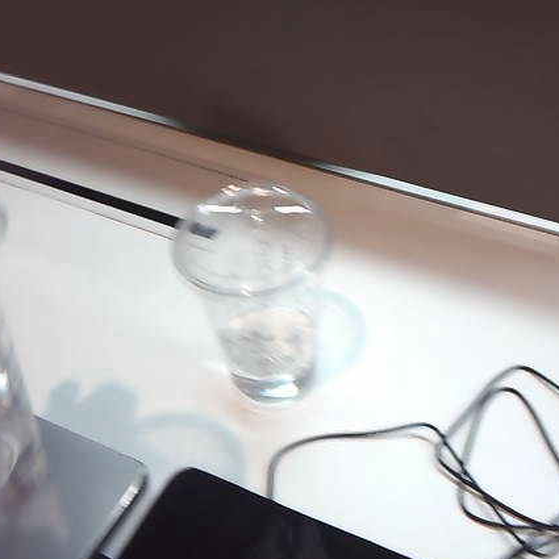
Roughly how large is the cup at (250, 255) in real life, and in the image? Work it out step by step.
Real span ≈ 14.6 cm
Edge pixels: (234, 383), (260, 182)
Apparent span = √((260 − 234)² + (383 − 182)²) = 203 px
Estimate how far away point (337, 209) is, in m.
0.60
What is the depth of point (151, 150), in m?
0.67
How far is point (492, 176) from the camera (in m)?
0.54
